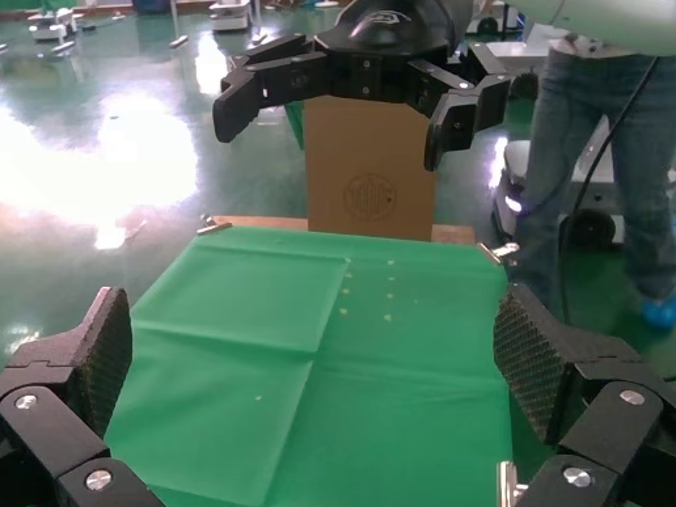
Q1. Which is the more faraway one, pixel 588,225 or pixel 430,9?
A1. pixel 588,225

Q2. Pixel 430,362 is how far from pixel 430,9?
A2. around 58.3 cm

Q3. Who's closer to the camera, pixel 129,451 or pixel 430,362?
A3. pixel 129,451

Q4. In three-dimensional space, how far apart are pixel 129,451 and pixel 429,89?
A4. around 55.5 cm

